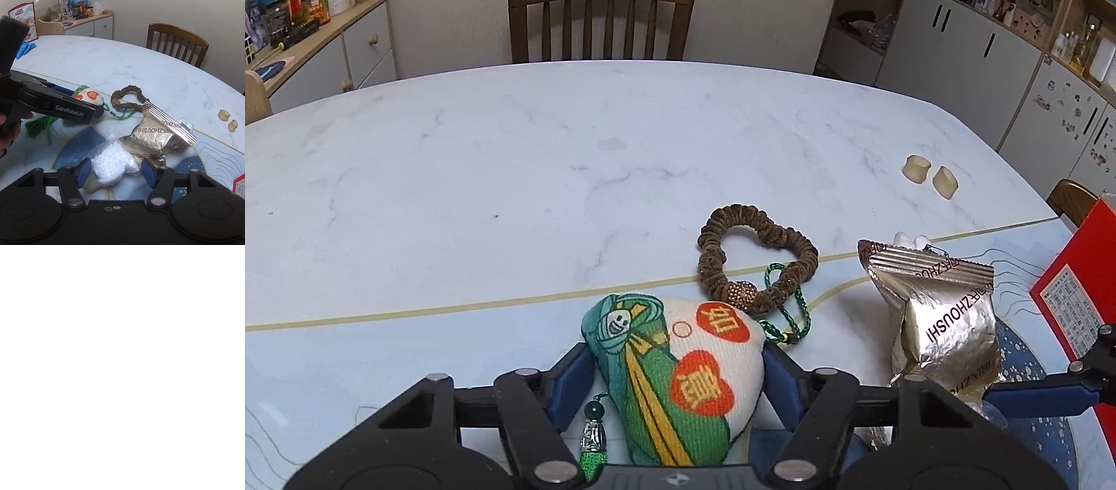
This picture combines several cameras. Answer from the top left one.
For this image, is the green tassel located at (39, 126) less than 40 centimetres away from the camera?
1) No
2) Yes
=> 2)
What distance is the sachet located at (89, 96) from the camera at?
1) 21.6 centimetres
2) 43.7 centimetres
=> 1)
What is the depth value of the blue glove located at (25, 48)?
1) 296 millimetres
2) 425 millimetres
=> 2)
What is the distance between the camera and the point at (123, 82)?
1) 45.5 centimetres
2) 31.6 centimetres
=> 2)
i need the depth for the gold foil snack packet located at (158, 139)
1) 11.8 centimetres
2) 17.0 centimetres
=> 2)
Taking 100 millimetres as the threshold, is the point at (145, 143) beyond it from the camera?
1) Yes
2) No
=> 1)
